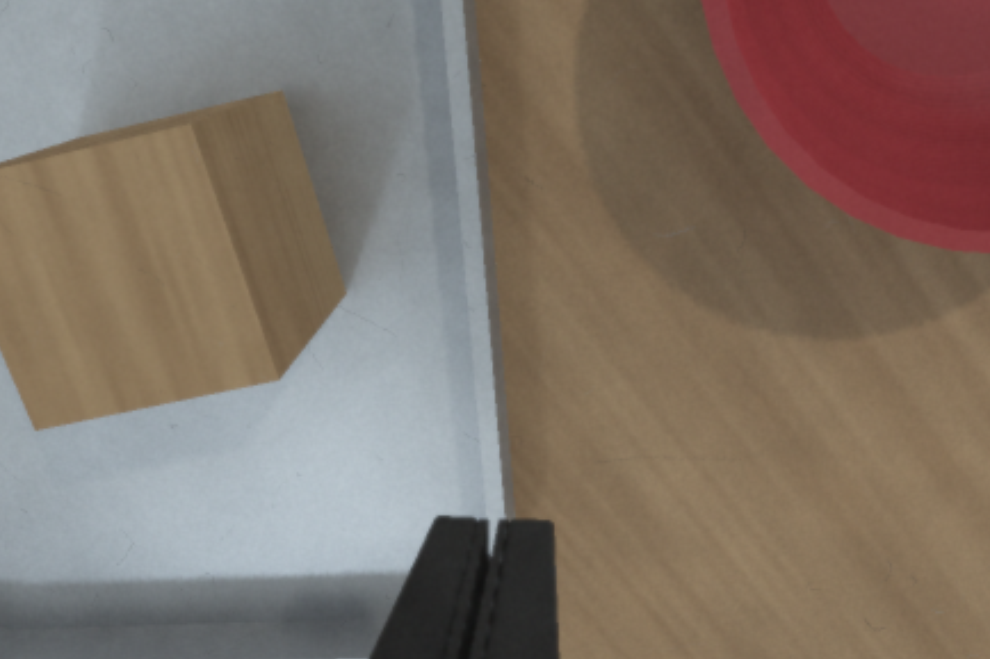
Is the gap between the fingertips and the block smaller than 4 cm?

No.

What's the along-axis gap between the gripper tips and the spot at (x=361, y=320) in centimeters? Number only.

6.9

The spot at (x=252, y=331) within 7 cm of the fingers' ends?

Yes.

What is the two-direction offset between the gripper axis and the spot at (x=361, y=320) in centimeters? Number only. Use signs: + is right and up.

-3.1, +0.5

